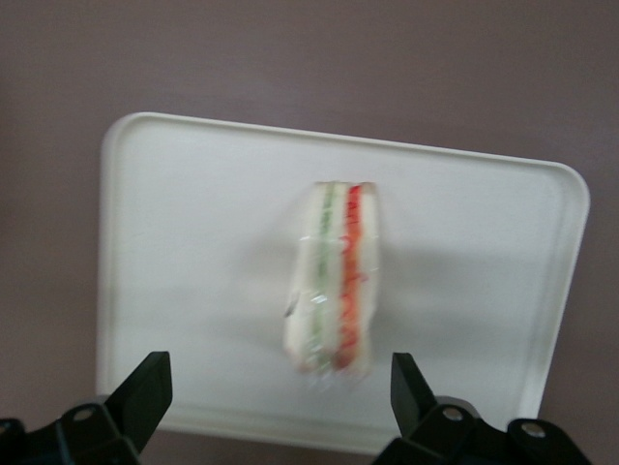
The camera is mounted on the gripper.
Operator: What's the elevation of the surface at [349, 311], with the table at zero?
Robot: about 5.4 centimeters
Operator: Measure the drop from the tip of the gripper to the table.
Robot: about 15.1 centimeters
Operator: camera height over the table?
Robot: about 30.4 centimeters
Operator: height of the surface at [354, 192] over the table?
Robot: about 1.9 centimeters
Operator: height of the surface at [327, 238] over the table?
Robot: about 4.4 centimeters
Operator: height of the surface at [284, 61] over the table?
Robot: about 0.0 centimeters
